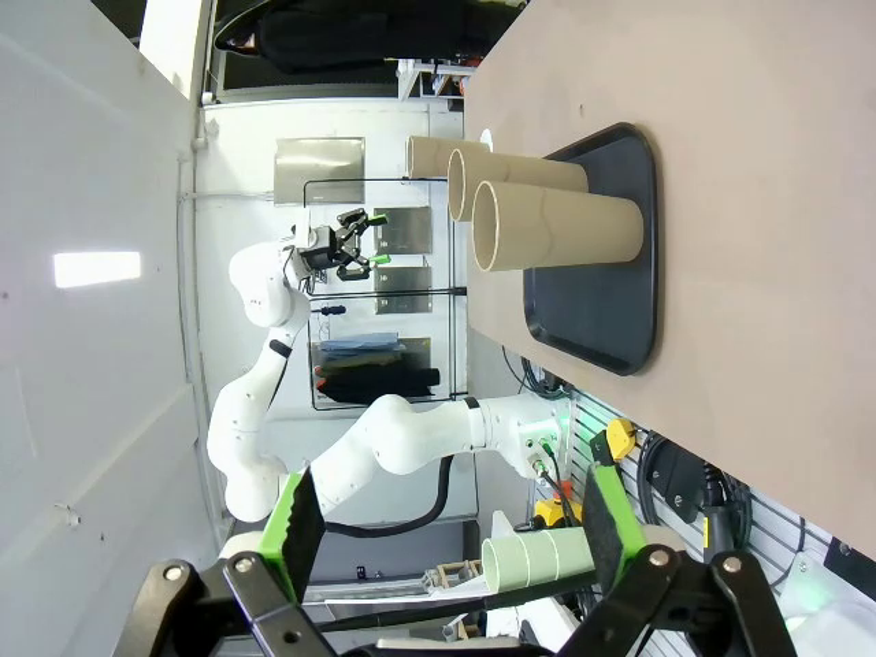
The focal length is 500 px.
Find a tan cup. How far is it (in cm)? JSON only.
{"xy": [527, 226], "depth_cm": 42.4}
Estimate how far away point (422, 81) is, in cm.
320.0
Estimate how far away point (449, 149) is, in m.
0.901
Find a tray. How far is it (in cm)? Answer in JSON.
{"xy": [591, 311], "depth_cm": 57.6}
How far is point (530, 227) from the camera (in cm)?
42.6
